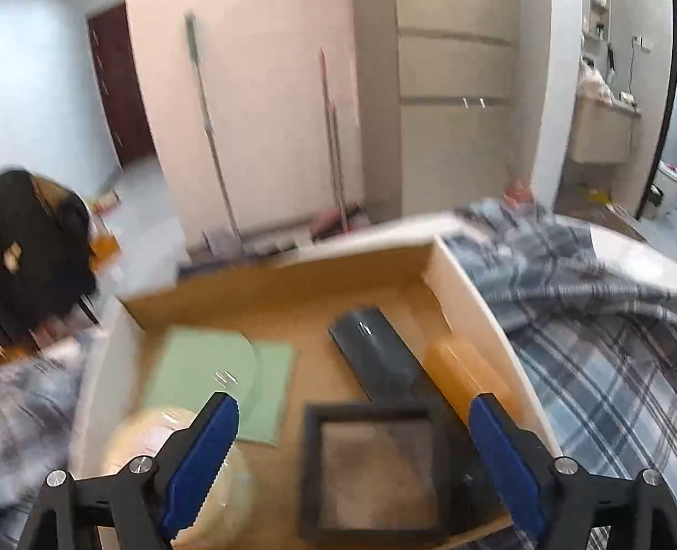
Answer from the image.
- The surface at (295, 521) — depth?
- approximately 13.3 cm
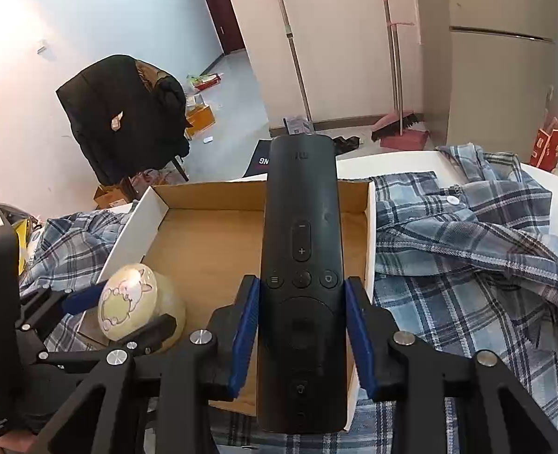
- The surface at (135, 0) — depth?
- approximately 185.8 cm
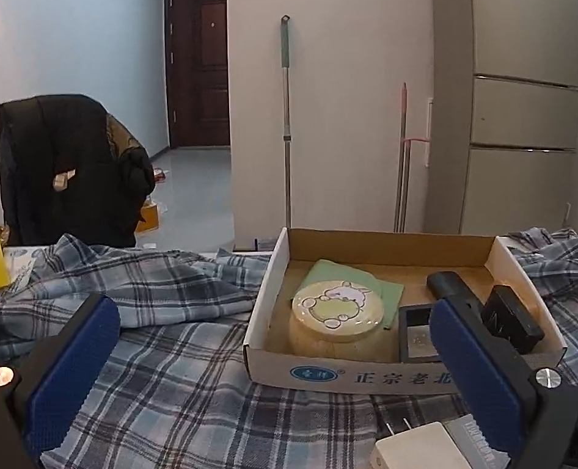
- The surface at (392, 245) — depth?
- approximately 39.5 cm
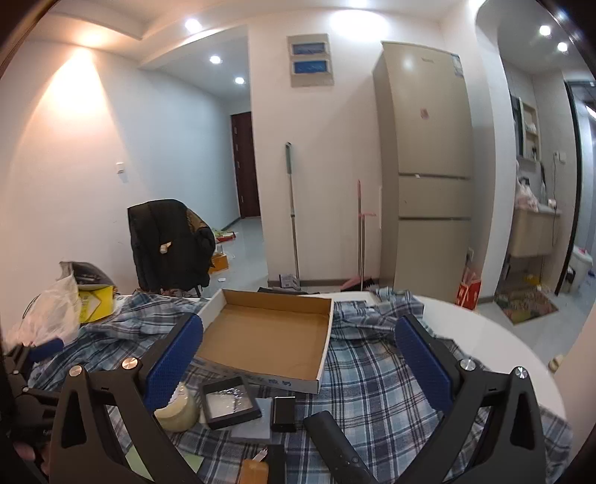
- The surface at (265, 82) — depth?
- approximately 142.3 cm
